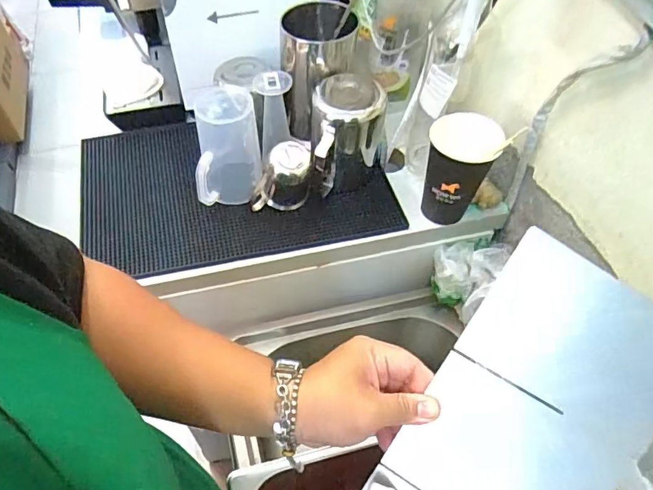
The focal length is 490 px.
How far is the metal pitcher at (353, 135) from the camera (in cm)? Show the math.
Opposite edges: (349, 73), (346, 192)
Real size ≈ 16.0 cm
Size in pixels = √((349 - 346)² + (192 - 73)²) = 119 px
Depth = focal length × real size / size in pixels = 490 × 16.0 / 119 = 65.9 cm
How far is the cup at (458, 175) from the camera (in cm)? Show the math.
Opposite edges: (486, 116), (425, 218)
Real size ≈ 15.1 cm
Size in pixels = √((486 - 425)² + (218 - 116)²) = 119 px
Depth = focal length × real size / size in pixels = 490 × 15.1 / 119 = 62.2 cm
